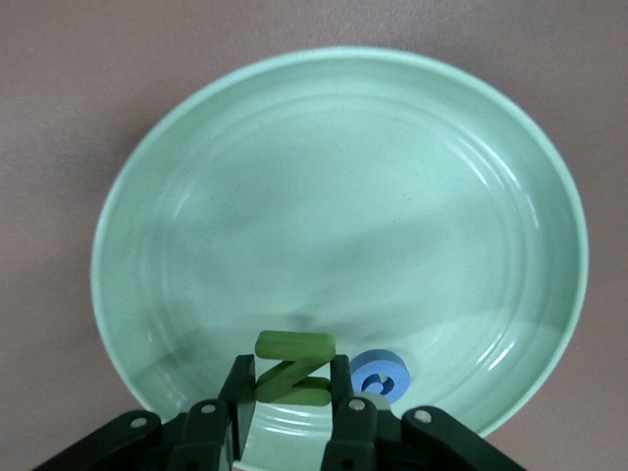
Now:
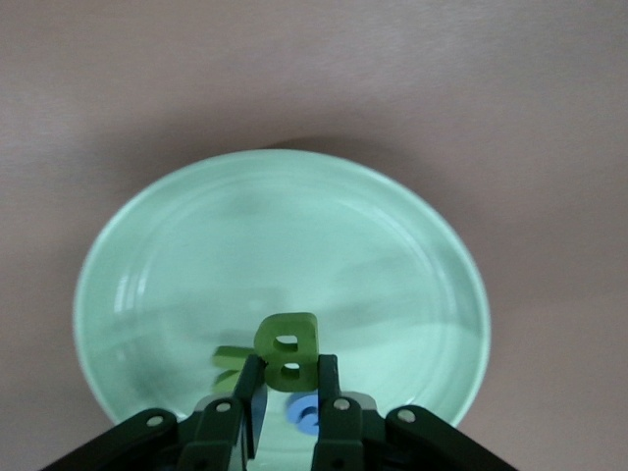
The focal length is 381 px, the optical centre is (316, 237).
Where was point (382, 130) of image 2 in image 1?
[439, 27]
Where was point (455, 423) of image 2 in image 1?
[547, 372]
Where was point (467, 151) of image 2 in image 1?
[543, 43]
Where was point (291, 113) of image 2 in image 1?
[328, 16]
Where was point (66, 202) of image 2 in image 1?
[64, 161]
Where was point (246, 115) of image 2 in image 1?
[274, 24]
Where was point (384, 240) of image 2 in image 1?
[448, 166]
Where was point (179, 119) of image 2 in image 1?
[191, 38]
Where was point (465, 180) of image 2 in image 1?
[540, 80]
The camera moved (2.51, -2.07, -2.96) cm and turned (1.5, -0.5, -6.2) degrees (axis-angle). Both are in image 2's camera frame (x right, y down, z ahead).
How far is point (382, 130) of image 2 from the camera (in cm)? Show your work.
In image 1: (439, 27)
Lens distortion: small
Corrected for the turn = (439, 27) rotated by (-1.5, 0.5, 6.2) degrees = (462, 54)
Shift in x = 462 - 382 = 80 px
Pixels from centre = 462 - 316 = 146 px
Depth = (focal length · move right - pixels from centre · move ahead) / shift = (381 · 2.51 - 146 · (-2.96)) / 80 = (956.31 - (-432.16)) / 80 = 1388.47 / 80 = 17.4 cm
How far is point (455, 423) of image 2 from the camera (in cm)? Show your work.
In image 1: (547, 372)
Lens distortion: small
Corrected for the turn = (547, 372) rotated by (-1.5, 0.5, 6.2) degrees = (537, 409)
Shift in x = 537 - 455 = 82 px
Pixels from centre = 537 - 316 = 221 px
Depth = (focal length · move right - pixels from centre · move ahead) / shift = (381 · 2.51 - 221 · (-2.96)) / 82 = (956.31 - (-654.16)) / 82 = 1610.47 / 82 = 19.6 cm
